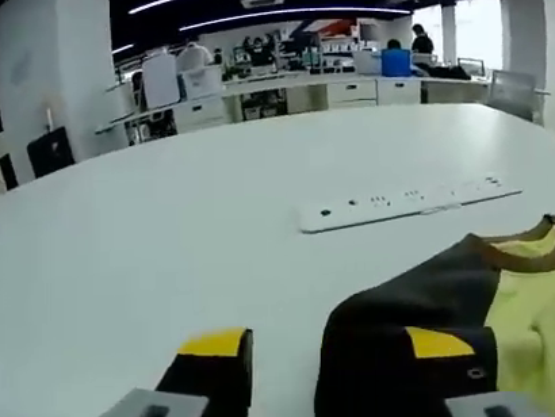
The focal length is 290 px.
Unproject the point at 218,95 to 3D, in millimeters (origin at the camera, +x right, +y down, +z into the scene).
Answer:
(-456, -829, 1981)

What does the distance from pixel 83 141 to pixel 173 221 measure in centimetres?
234.1

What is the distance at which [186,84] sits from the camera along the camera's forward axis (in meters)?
1.96

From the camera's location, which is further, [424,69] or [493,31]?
[493,31]

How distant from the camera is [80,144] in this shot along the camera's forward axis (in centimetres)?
195.6

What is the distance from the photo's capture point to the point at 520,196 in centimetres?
25.8

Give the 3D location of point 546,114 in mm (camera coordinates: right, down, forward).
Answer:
(3498, -1324, 2382)

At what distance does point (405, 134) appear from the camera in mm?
510

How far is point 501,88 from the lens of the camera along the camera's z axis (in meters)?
1.86

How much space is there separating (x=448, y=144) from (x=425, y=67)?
2.27 meters

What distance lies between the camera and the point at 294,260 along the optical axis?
244 millimetres

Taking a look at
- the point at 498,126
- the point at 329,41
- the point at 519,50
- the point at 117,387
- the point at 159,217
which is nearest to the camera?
the point at 117,387

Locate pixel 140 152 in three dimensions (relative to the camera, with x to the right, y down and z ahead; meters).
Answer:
(-0.400, -0.159, 0.747)

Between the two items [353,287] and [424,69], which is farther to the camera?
[424,69]

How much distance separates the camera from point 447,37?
426.9 cm

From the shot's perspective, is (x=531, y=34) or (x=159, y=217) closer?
(x=159, y=217)

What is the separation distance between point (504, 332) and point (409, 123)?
560 mm

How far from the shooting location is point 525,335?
115 millimetres

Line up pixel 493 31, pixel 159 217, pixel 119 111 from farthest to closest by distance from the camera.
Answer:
pixel 493 31, pixel 119 111, pixel 159 217

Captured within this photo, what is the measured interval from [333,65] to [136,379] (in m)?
5.38

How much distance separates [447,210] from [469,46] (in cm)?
577.7

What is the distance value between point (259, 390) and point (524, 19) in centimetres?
468.1

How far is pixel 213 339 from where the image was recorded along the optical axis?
0.324 ft
